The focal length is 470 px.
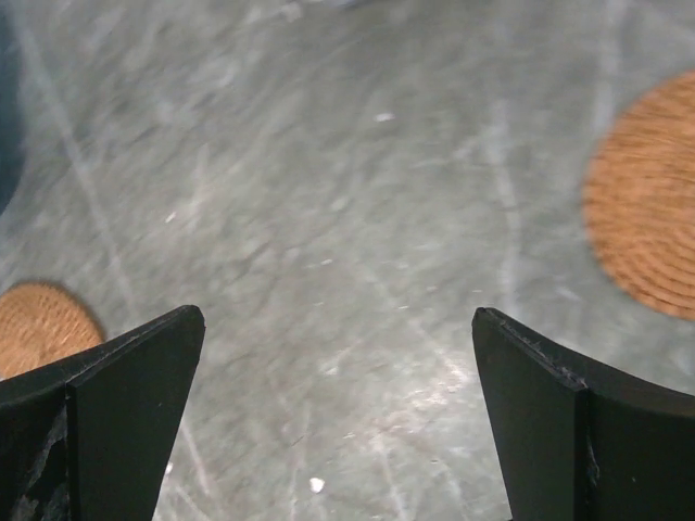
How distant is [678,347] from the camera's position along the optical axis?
0.213m

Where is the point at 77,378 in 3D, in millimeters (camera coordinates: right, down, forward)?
(-48, 21, 84)

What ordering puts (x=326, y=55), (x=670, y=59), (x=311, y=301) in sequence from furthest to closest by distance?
(x=311, y=301), (x=326, y=55), (x=670, y=59)

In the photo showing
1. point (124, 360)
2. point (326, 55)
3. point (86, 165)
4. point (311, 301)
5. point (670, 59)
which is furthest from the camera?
point (86, 165)

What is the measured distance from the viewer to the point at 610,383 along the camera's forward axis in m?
0.078

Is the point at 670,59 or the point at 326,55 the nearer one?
the point at 670,59

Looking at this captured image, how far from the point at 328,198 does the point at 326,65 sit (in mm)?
64

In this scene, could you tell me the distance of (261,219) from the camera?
25.6 centimetres

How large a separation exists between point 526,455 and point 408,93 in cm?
17.1

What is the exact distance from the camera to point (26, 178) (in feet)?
0.965

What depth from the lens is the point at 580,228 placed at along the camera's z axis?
0.698 feet

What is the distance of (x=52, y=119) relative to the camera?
279 millimetres

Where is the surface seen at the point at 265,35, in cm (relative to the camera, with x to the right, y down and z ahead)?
(-4.1, -11.2, 23.3)

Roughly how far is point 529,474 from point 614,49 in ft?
0.591

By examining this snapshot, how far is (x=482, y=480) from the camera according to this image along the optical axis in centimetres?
25.6

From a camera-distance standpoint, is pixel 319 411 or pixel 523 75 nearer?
pixel 523 75

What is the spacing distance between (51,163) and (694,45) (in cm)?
33.6

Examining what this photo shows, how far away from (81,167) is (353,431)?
22.3 cm

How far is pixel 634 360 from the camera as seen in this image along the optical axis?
0.220m

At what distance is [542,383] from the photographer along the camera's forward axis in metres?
0.089

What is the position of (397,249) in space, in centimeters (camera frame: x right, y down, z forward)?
(2.6, -0.6, 23.9)

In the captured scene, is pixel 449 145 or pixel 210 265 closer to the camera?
pixel 449 145

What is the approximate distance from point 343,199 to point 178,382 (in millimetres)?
137
